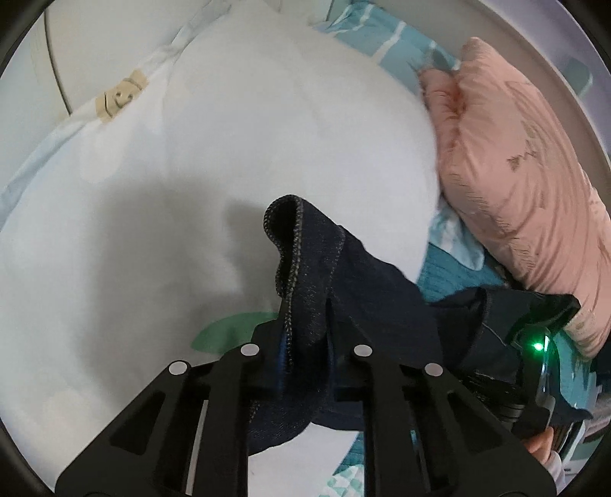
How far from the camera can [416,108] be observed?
0.214 metres

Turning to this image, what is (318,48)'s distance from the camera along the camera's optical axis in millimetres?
184

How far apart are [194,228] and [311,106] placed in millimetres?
131

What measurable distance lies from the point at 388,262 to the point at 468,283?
0.196 meters

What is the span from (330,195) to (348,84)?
0.122 metres

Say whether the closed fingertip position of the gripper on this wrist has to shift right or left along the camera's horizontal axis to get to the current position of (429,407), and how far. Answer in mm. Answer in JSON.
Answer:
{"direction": "right", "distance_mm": 36}

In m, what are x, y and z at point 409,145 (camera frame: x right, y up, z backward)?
(0.101, 0.099, -0.198)

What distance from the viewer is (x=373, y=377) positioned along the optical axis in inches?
2.38

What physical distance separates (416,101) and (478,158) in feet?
0.333

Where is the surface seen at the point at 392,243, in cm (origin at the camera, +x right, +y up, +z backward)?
(7.1, 0.3, -18.3)

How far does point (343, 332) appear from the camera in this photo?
89 mm

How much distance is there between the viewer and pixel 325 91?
0.173m

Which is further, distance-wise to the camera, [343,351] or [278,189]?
[278,189]

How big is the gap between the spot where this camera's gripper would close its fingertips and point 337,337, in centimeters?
4.7

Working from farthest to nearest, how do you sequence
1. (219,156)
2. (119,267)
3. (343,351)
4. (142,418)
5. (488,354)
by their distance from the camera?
(488,354) > (219,156) > (119,267) > (343,351) > (142,418)

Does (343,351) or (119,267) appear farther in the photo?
(119,267)

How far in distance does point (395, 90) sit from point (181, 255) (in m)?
0.268

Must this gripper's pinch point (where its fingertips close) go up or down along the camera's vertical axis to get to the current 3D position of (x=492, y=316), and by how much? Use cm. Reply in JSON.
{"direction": "down", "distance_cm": 7.0}

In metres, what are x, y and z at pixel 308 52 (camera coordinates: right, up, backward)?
(0.003, 0.198, -0.179)

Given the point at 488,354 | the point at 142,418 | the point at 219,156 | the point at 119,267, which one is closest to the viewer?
the point at 142,418

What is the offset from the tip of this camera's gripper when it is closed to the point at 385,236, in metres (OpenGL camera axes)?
(0.063, 0.043, -0.048)

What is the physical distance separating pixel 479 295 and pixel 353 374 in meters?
0.314

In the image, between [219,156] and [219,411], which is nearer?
[219,411]

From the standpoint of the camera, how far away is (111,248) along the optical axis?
0.115 metres

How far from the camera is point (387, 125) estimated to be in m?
0.191

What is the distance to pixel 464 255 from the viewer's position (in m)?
0.283

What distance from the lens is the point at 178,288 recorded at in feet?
0.429
